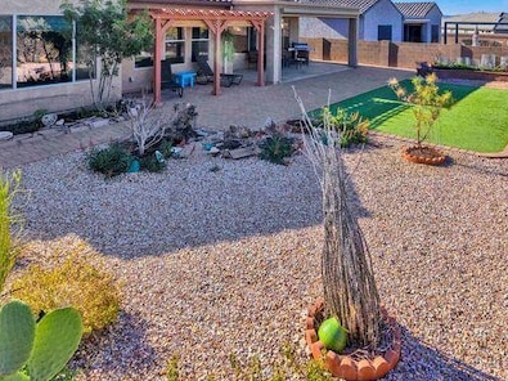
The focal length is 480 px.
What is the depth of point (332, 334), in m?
4.62
